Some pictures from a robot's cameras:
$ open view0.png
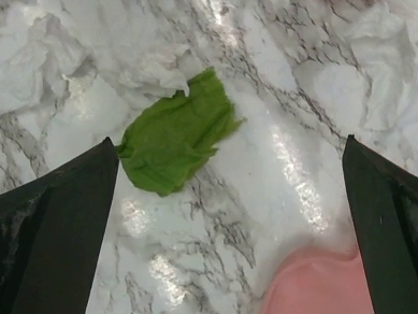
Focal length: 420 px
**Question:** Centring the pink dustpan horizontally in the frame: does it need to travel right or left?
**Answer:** left

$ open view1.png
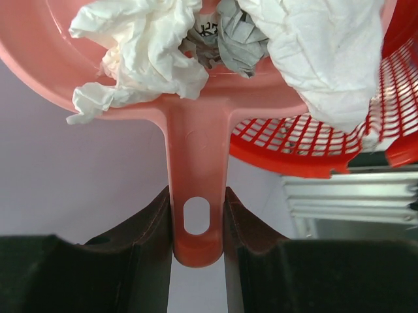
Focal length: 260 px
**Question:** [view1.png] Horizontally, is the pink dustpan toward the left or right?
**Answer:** left

